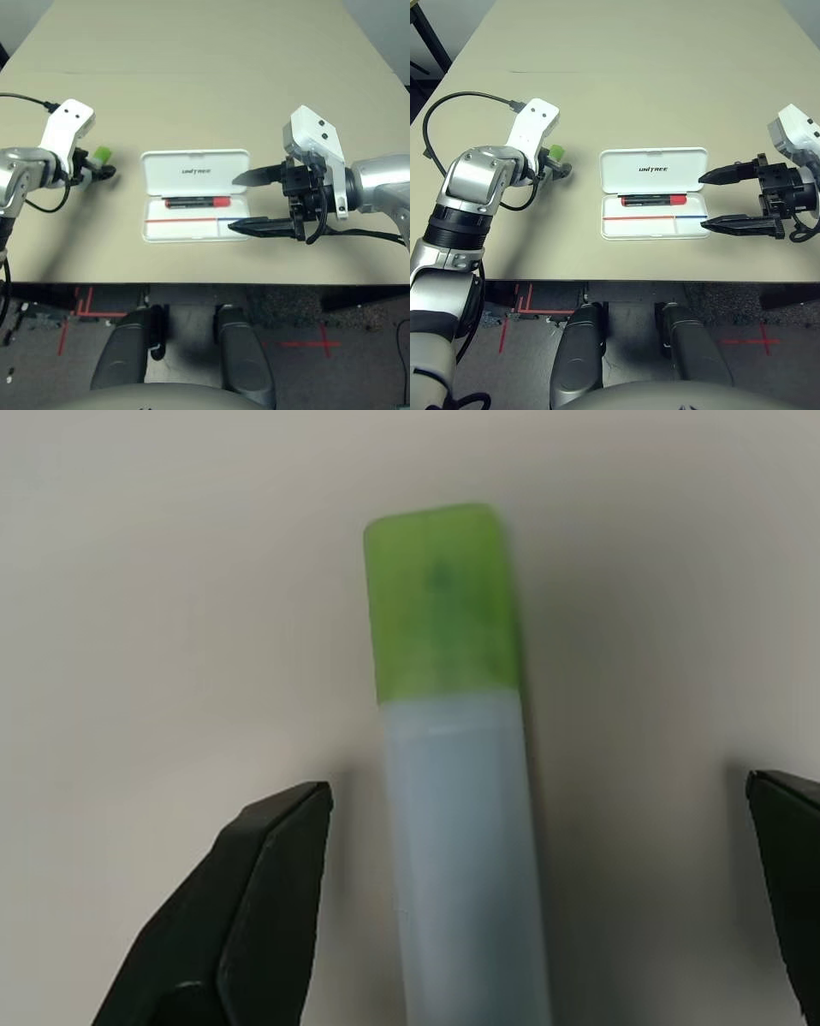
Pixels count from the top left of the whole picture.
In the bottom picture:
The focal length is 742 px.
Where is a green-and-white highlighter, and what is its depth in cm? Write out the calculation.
Pixel: (457, 849)
Edge pixels: (391, 805), (530, 794)
Span in the image = sqrt((530 - 391)**2 + (805 - 794)**2) = 139 px
Actual span ~ 2.5 cm
Depth = focal length * actual span / span in the image = 742 * 2.5 / 139 = 13.3 cm
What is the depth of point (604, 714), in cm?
13.3
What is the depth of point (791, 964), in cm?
10.7
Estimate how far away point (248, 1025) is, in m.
0.08
